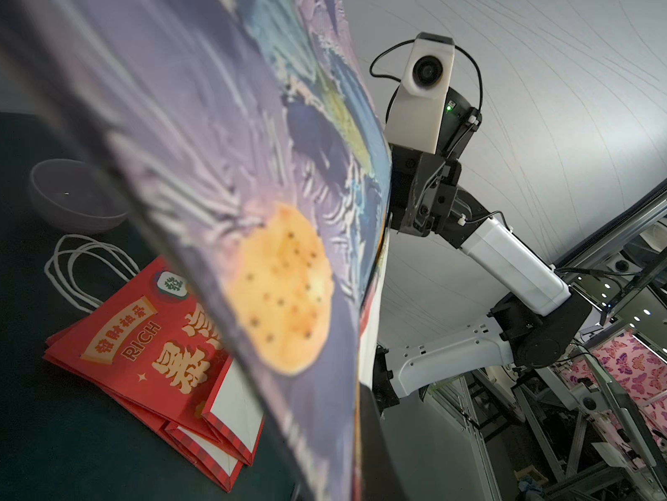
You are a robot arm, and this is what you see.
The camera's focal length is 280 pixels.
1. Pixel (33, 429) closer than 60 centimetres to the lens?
yep
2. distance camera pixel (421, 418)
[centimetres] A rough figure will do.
72 centimetres
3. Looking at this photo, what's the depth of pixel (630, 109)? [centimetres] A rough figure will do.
54 centimetres
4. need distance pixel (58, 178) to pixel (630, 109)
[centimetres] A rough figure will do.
104 centimetres
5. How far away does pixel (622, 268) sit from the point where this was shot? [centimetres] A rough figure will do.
59 centimetres
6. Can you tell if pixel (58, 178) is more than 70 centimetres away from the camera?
nope
